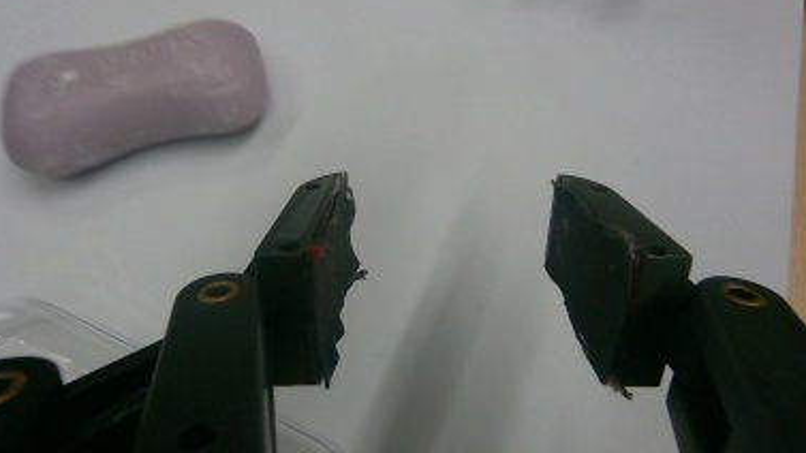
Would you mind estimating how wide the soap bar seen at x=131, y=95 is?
around 39 millimetres
